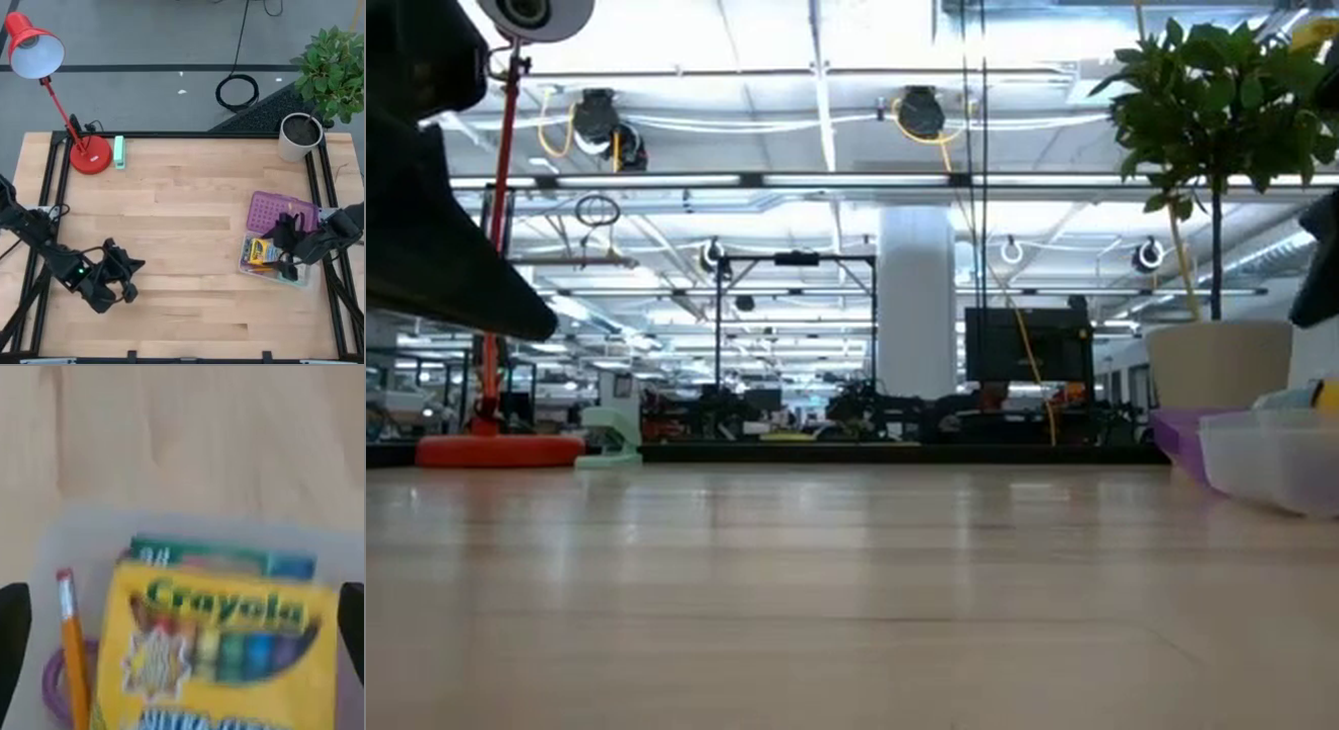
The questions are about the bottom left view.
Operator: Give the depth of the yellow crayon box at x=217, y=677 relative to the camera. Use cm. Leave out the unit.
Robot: 14.7
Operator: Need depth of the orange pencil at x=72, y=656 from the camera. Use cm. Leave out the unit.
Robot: 17.0
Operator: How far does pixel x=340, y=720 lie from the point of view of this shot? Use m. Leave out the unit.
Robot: 0.187
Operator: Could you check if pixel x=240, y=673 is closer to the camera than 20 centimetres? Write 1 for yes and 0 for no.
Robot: 1
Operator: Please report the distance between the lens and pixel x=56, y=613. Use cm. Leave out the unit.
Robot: 20.5
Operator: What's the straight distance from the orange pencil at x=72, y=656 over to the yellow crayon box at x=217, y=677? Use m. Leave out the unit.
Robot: 0.056
